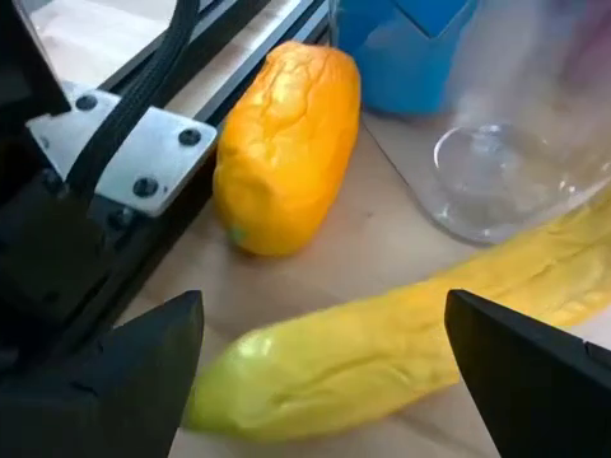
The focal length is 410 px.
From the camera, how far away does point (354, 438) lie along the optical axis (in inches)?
5.23

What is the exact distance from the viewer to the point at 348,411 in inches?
4.41

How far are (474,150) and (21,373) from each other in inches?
8.25

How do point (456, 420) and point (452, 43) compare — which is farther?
point (452, 43)

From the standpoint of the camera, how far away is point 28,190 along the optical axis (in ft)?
0.321

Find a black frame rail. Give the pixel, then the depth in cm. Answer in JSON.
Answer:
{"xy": [164, 209], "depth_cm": 15.4}

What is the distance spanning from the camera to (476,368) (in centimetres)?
9.3

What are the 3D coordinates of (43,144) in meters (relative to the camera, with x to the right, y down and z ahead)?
(-0.109, -0.035, 0.166)

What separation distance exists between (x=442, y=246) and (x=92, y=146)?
138 millimetres

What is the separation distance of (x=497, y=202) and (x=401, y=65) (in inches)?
3.12

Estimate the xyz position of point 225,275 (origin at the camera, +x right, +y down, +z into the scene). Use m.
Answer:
(-0.032, 0.019, 0.165)

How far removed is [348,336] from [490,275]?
0.056 metres

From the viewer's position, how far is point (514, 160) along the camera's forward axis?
0.208 metres

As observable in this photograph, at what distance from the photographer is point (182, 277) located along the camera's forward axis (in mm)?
163

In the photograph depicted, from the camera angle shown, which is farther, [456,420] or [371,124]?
[371,124]

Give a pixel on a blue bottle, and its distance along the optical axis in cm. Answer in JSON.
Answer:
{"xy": [401, 51], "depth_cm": 19.5}

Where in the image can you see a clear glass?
(517, 152)

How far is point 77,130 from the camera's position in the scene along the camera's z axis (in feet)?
0.563

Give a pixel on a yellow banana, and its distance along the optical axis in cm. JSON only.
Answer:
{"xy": [414, 337], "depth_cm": 12.5}

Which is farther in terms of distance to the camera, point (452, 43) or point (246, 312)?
point (452, 43)

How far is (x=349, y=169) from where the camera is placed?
0.658 ft
